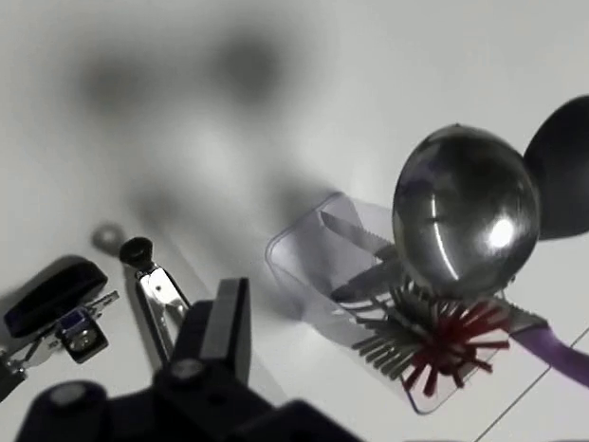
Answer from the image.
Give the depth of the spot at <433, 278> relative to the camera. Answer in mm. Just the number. 320
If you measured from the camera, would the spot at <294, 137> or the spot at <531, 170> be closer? spot at <531, 170>
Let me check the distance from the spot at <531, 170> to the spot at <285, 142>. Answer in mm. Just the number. 231
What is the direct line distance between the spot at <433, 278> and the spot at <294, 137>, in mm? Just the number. 245
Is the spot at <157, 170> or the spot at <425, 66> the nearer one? spot at <157, 170>
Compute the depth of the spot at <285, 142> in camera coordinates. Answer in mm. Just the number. 531
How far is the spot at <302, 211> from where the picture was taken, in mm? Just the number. 558
